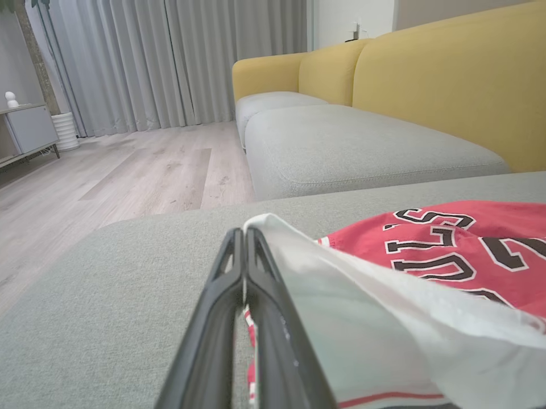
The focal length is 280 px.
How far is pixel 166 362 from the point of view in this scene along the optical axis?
0.19 meters

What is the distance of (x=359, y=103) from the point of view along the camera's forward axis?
154.0 centimetres

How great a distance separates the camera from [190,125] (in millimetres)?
3568

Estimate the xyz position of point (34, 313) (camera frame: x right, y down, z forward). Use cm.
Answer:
(-24.2, 11.2, 24.9)

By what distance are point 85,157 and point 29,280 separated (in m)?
1.93

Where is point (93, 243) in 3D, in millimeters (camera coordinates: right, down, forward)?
(-257, 56, 369)

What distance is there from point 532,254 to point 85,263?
0.45 meters

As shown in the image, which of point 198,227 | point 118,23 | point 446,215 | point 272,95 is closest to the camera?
point 446,215

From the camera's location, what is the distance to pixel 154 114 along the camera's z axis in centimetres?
345.1

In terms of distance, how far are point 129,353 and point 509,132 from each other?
91.6 cm

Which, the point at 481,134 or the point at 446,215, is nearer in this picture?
the point at 446,215

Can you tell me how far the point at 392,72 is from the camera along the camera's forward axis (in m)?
1.21

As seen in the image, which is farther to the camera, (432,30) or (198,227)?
(432,30)

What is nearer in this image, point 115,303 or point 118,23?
point 115,303

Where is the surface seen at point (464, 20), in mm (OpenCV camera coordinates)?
(577, -558, 884)

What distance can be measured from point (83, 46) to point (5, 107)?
4.291 ft

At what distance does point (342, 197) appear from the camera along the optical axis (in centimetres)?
43.4

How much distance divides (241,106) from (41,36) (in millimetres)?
2710

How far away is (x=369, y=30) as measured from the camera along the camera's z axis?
1.95 metres

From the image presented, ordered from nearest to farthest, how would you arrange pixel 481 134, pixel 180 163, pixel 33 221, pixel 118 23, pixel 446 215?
pixel 446 215, pixel 481 134, pixel 33 221, pixel 180 163, pixel 118 23

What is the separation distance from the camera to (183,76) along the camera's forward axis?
131.80 inches

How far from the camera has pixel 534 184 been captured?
1.409 feet

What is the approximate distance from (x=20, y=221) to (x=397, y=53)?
1.92 m
